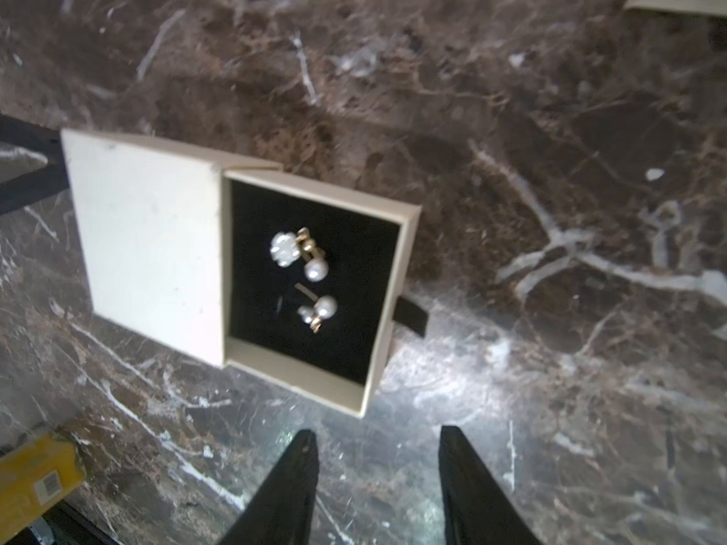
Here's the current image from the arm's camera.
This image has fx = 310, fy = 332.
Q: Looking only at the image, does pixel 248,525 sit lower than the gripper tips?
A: yes
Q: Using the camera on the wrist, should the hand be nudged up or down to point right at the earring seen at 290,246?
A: up
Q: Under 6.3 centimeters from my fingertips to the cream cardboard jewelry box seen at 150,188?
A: no
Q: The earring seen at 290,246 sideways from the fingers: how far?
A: 3.4 centimeters to the left
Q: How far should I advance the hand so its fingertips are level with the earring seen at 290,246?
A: 4.5 centimeters
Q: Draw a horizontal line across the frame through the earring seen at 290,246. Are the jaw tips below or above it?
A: below
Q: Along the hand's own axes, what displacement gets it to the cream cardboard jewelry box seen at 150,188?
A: 8.6 centimeters to the left; 6.3 centimeters up; 5.2 centimeters forward
